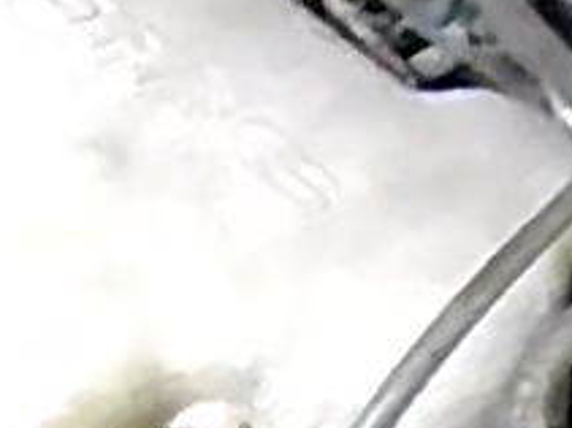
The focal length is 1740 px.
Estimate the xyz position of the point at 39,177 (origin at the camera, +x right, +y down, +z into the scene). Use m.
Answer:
(-0.068, -0.010, 0.475)

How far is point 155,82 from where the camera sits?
1.621 feet

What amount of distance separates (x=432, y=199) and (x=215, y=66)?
0.235ft

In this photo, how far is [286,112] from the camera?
492mm

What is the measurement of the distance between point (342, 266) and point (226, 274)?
0.034 m

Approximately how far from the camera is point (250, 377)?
455mm

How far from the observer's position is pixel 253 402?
1.498 ft

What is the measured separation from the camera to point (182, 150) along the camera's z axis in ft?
1.575

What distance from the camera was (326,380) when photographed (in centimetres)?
46.2

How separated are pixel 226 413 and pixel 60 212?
0.231 ft

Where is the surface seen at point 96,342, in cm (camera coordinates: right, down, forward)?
(-4.8, 3.3, 44.2)

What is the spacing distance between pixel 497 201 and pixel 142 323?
0.360ft

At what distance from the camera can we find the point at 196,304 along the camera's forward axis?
1.480 ft

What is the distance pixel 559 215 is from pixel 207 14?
0.121m

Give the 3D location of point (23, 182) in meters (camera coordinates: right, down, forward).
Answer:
(-0.072, -0.008, 0.474)

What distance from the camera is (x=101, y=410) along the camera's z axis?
437 millimetres

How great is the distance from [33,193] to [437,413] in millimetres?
122

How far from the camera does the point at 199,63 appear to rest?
19.61 inches
